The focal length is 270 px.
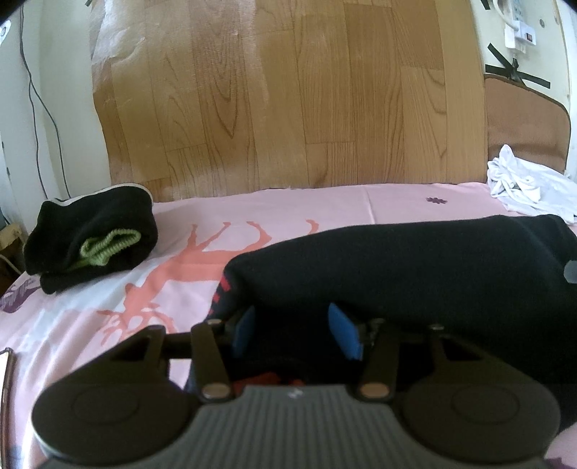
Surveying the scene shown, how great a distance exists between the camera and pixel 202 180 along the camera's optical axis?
0.474 metres

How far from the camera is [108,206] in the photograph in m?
0.263

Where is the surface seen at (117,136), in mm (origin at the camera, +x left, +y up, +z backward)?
(369, 229, -435)

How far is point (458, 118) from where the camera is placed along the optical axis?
1.268 feet

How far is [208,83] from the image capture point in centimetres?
39.1

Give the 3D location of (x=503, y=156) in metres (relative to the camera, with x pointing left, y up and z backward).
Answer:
(-0.404, 0.176, -0.383)

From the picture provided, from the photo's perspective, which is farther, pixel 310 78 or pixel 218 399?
pixel 310 78

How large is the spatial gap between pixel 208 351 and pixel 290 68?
445 millimetres

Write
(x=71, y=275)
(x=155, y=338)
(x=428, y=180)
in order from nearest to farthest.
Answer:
(x=155, y=338), (x=71, y=275), (x=428, y=180)

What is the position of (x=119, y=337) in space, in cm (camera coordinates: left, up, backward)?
(13.9, -7.2, -17.2)

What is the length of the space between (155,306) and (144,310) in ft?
0.037

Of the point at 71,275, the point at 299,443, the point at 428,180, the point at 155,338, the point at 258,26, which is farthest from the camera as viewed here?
the point at 428,180

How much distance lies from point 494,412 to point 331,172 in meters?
0.447

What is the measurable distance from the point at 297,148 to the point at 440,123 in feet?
0.870

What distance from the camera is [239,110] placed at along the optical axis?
0.414 meters

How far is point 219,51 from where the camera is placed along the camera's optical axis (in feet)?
1.190

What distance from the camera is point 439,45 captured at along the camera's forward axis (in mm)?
325

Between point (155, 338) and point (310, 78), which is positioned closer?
point (155, 338)

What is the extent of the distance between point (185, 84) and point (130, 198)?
246 millimetres

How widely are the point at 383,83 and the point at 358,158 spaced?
14.5 centimetres

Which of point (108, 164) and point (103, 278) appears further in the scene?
point (108, 164)

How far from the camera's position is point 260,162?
455 mm

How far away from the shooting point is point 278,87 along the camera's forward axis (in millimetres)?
393
